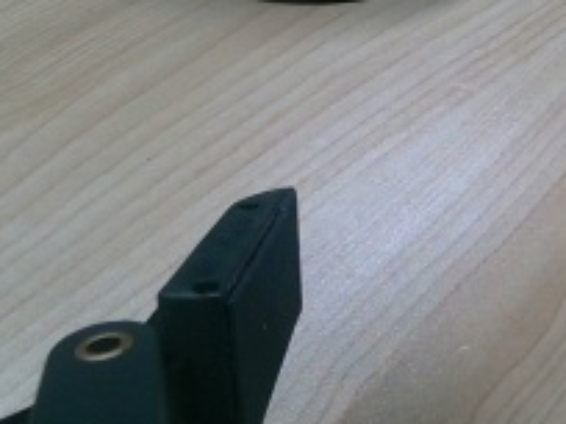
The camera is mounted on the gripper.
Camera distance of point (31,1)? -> 21.8 cm
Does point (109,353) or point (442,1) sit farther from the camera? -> point (442,1)
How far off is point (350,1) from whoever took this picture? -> 20.7 cm
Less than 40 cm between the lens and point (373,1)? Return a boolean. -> true
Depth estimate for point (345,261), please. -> 14.7 cm
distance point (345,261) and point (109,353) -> 8.4 cm
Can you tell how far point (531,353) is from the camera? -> 12.8 cm
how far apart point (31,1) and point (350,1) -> 10.6 cm
